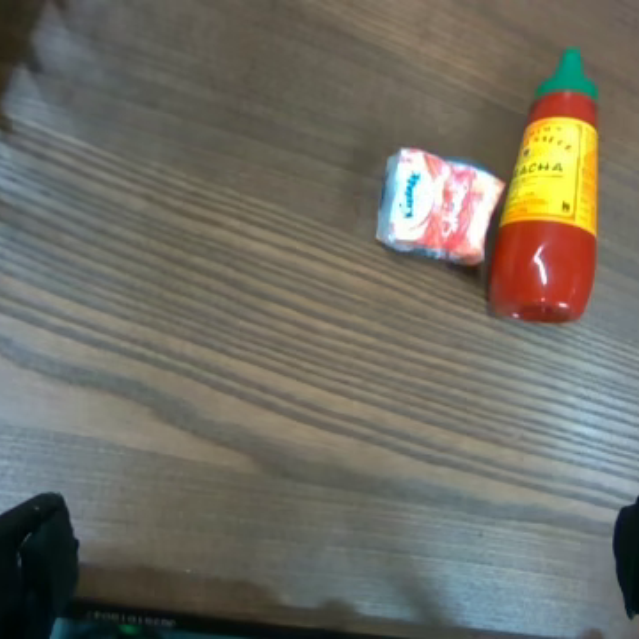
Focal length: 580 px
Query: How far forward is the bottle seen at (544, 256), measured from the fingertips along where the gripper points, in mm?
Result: 246 mm.
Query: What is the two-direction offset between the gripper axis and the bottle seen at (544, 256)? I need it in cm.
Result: It's 11.1 cm right and 4.1 cm down.
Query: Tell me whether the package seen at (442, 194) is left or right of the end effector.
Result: The package seen at (442, 194)? right.
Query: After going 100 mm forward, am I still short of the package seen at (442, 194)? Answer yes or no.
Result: yes
